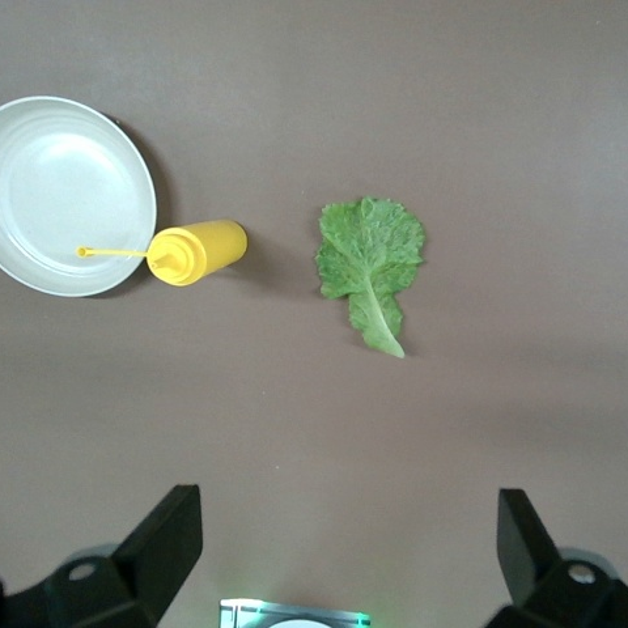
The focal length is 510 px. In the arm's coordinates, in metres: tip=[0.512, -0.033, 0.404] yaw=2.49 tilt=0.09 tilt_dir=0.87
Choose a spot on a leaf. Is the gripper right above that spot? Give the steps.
Leaf: pixel (368, 258)
Spot straight below the gripper: (375, 301)
Offset right in the picture ≈ -0.007 m
Offset up in the picture ≈ 0.045 m
Picture right, in the arm's axes = (cos(yaw), sin(yaw)) = (cos(2.49), sin(2.49)) = (-0.795, 0.606)
Picture up, in the arm's axes = (-sin(yaw), cos(yaw)) = (-0.606, -0.795)
Move = offset right × picture right + offset up × picture up = -0.007 × (-0.795, 0.606) + 0.045 × (-0.606, -0.795) = (-0.022, -0.040) m
Target = tip + move = (0.512, -0.033) + (-0.022, -0.040) = (0.490, -0.073) m
Distance to move = √((-0.022)² + (-0.040)²) = 0.046 m
Lined up (within 0.02 m)? 0.046 ≥ 0.02, so no
